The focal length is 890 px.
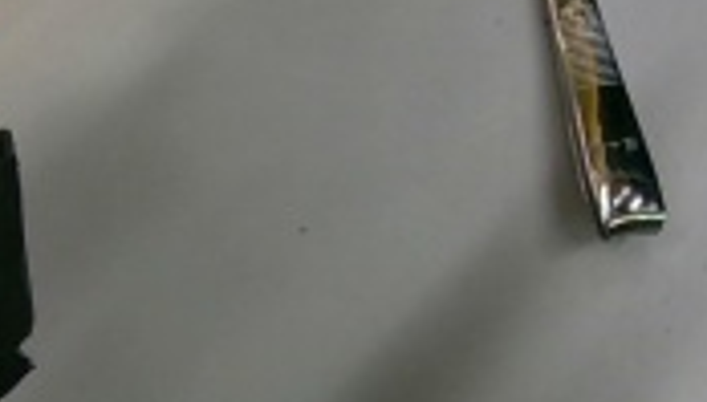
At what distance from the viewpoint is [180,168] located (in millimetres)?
174

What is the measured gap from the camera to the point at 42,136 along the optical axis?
0.18 m

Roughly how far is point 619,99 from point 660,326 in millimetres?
43

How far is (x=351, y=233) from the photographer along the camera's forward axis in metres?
0.17

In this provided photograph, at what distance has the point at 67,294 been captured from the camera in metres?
0.17

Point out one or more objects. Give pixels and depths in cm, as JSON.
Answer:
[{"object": "nail clipper", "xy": [599, 103], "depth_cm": 16.3}]

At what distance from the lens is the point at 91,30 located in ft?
0.60

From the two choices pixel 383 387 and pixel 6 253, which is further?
pixel 383 387

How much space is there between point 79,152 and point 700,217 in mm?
121

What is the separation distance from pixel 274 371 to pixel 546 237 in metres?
0.06

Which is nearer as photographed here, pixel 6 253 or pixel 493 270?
pixel 6 253

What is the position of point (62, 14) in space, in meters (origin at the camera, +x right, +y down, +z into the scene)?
(-0.061, -0.039, 0.183)

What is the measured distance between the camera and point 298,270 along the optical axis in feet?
0.55

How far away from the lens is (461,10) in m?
0.18

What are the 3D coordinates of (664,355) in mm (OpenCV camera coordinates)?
(57, 28, 162)

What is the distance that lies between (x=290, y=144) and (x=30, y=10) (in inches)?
2.48

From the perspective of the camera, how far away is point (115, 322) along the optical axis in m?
0.17
